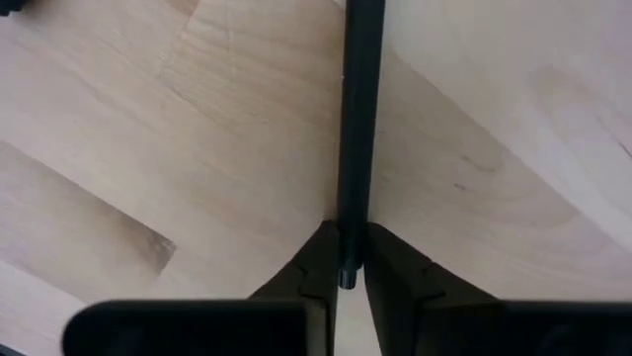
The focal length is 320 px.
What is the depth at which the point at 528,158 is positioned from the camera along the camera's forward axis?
3.25 inches

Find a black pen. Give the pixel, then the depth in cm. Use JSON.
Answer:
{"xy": [357, 129], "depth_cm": 7.5}

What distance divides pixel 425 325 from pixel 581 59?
74mm

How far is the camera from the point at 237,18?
67 millimetres

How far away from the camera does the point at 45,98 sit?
6.8 centimetres

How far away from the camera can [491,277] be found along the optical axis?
0.310 ft

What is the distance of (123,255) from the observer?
0.248 ft

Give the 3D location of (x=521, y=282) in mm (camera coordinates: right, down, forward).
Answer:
(63, 32, 96)

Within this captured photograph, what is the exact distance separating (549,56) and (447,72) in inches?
1.08

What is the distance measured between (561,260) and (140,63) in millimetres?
125

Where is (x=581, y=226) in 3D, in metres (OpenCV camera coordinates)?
(0.077, 0.014, 0.091)

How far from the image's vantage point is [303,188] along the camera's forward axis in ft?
0.252

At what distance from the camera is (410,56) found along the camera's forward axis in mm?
69

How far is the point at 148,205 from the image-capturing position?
0.072 metres

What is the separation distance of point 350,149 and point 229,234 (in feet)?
0.117
